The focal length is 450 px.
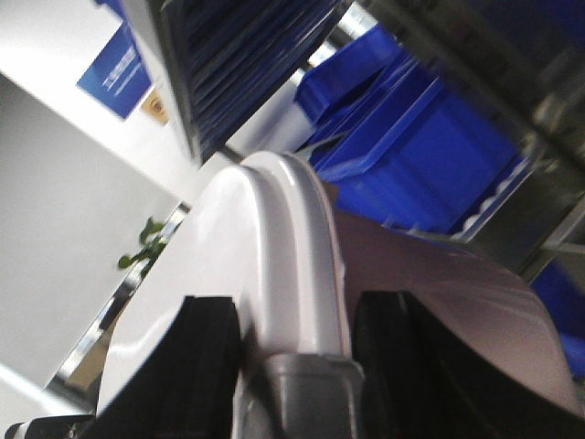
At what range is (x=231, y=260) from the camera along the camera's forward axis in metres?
0.14

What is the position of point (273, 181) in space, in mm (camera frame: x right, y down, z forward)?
(-6, -7, 138)

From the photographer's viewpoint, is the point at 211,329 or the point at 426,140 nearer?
the point at 211,329

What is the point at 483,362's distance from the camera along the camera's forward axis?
3.22 inches

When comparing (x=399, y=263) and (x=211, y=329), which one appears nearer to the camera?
(x=211, y=329)

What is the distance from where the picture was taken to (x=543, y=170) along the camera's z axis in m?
0.61

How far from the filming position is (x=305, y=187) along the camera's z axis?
13.2 cm

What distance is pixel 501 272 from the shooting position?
224 mm

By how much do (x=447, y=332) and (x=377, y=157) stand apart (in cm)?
58.0

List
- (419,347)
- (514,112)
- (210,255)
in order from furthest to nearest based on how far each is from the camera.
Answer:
(514,112) → (210,255) → (419,347)

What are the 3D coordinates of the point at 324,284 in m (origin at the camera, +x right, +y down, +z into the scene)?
(0.008, 0.019, 0.107)

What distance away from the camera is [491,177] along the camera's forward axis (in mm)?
691

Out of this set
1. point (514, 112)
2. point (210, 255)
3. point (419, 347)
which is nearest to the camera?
point (419, 347)

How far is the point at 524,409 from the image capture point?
67 millimetres

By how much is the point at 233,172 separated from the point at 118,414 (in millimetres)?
99

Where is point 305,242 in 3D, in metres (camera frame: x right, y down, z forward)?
(0.003, 0.010, 0.115)

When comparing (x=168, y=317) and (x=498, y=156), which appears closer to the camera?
(x=168, y=317)

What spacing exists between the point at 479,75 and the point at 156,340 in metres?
0.53

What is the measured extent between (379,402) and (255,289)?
4.4 centimetres

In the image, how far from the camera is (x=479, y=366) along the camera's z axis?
8.0cm

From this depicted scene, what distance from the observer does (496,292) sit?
20.2 centimetres

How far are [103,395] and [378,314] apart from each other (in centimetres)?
15.9
